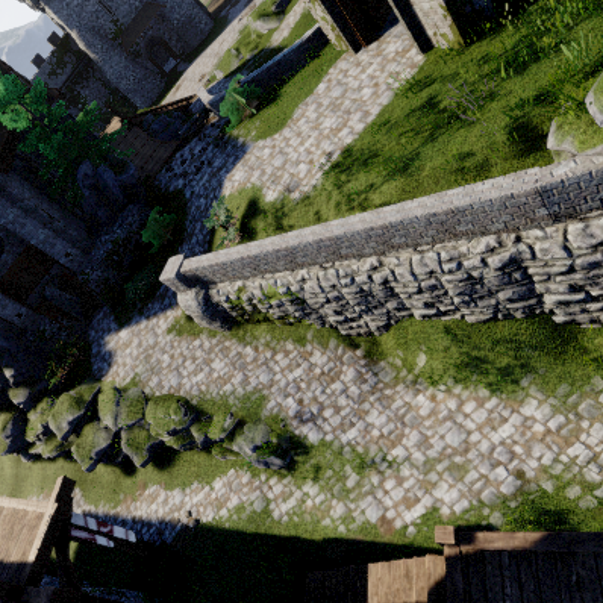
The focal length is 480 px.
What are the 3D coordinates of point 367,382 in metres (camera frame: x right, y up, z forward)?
(1.87, -2.44, 14.51)

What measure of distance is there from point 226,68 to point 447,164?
26.1 m

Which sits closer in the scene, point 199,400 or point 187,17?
point 199,400

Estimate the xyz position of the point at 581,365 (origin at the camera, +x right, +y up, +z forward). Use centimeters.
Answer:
(603, -147, 1141)

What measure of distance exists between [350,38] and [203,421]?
13479mm

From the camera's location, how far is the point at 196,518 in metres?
15.5

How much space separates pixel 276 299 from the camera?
15113 millimetres

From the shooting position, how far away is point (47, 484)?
22.5 meters

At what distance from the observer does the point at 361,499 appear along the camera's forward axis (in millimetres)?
12666

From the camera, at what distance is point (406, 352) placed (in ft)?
45.8

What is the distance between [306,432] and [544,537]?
7.87m

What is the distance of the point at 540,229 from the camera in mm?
10097

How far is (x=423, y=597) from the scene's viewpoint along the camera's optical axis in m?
8.16

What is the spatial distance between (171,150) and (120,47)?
1409 inches

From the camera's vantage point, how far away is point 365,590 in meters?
9.70

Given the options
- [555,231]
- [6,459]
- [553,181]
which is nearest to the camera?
[553,181]

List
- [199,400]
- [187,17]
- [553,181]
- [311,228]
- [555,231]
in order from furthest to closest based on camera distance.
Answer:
1. [187,17]
2. [199,400]
3. [311,228]
4. [555,231]
5. [553,181]

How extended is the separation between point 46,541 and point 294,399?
789 centimetres

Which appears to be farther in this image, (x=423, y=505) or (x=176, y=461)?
(x=176, y=461)

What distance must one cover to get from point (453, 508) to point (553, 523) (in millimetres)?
1942

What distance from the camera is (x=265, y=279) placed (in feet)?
49.5

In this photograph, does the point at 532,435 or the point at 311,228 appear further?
the point at 311,228

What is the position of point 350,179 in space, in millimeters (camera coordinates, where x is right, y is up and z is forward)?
(1206, 3147, 13246)
